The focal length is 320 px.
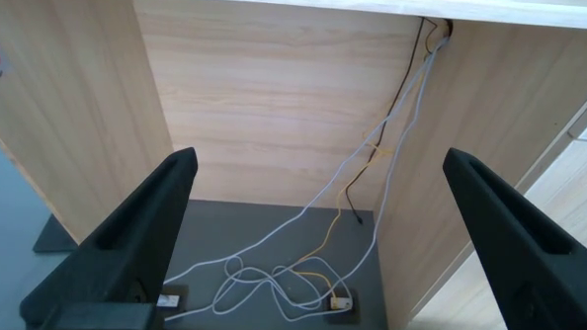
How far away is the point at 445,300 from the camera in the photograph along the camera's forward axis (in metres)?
0.775

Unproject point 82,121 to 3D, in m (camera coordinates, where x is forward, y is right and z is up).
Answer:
(0.667, -0.417, 0.086)

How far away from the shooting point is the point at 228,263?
3.793 ft

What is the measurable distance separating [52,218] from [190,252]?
0.553 metres

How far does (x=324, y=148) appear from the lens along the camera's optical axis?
110.1cm

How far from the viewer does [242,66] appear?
0.910 metres

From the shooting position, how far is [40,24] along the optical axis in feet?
1.804

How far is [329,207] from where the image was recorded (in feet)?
4.304

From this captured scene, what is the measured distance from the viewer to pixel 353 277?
1.141 metres

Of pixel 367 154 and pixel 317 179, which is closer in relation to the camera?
pixel 367 154

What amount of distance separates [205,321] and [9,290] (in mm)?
655

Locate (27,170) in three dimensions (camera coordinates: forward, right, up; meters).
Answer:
(0.546, -0.430, -0.009)

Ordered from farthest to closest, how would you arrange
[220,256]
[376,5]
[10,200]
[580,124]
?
[10,200]
[220,256]
[580,124]
[376,5]

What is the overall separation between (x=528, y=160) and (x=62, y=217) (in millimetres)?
813

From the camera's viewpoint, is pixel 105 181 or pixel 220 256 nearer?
pixel 105 181

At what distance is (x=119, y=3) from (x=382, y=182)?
0.942 m

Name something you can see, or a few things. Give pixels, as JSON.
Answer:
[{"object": "cables", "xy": [290, 284]}]

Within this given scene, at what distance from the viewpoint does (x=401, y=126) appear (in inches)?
40.01
